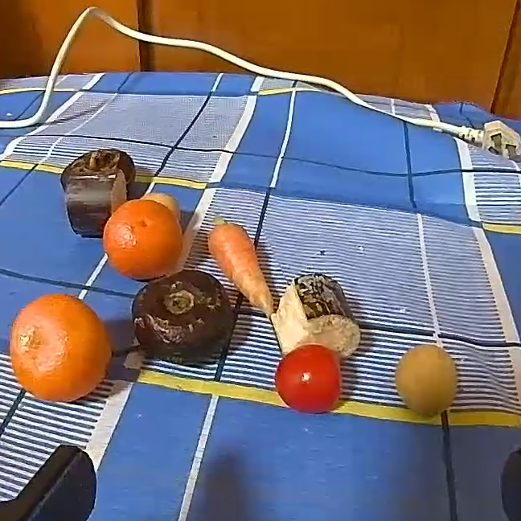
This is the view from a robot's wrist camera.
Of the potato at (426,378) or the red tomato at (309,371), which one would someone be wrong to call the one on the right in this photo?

The red tomato.

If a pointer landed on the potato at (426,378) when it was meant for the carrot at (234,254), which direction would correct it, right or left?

Left.

